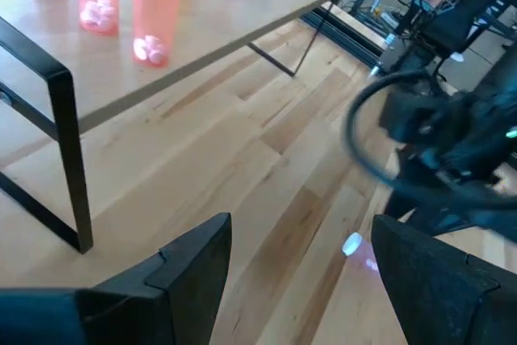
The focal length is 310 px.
Prompt: Which direction, left or right, must x grow across the image so that the white cap at (352, 242) gets a larger x than the pale red bottle at (101, 22)?
Response: right

Prompt: Would pulling the pale red bottle at (101, 22) toward the white cap at (352, 242) mean dragging it to the right in the image?
Response: yes

